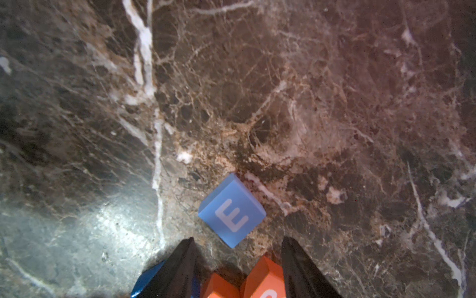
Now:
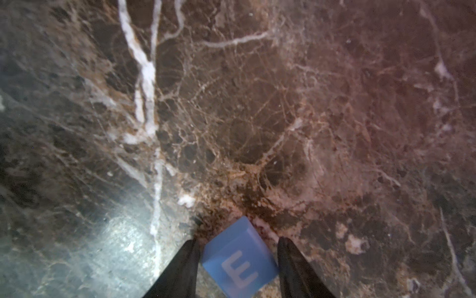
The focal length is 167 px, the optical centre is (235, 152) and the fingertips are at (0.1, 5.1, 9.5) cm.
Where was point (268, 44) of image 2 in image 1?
[254, 11]
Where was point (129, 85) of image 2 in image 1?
[128, 49]
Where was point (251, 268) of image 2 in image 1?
[241, 213]
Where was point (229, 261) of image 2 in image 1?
[222, 209]
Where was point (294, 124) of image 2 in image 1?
[279, 86]
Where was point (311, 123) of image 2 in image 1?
[294, 85]
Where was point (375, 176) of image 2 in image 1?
[351, 133]
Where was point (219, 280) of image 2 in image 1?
[214, 227]
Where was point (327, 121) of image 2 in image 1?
[309, 84]
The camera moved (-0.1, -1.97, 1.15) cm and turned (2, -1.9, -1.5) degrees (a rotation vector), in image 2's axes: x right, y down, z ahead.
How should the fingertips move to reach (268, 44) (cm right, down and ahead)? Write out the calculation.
Same point in image 1: (254, 11)
Lens distortion: small, but non-square pixels can throw off triangulation
Estimated depth ≈ 8.8 cm
Right of the camera ≈ 1.8 cm
Down from the camera ≈ -5.4 cm
From the fingertips = (right, down, depth) - fingertips = (1.8, -5.4, 8.8) - (0.1, 5.1, 9.5) = (1.7, -10.5, -0.7) cm
Is that point where the fingertips would close? no
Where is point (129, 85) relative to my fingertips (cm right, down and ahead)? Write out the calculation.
Same point in image 1: (128, 49)
Lens distortion: small, but non-square pixels can throw off triangulation
Estimated depth ≈ 8.5 cm
Right of the camera ≈ -5.4 cm
Down from the camera ≈ -3.2 cm
From the fingertips = (right, down, depth) - fingertips = (-5.4, -3.2, 8.5) - (0.1, 5.1, 9.5) = (-5.5, -8.3, -1.0) cm
Is that point where the fingertips would close? no
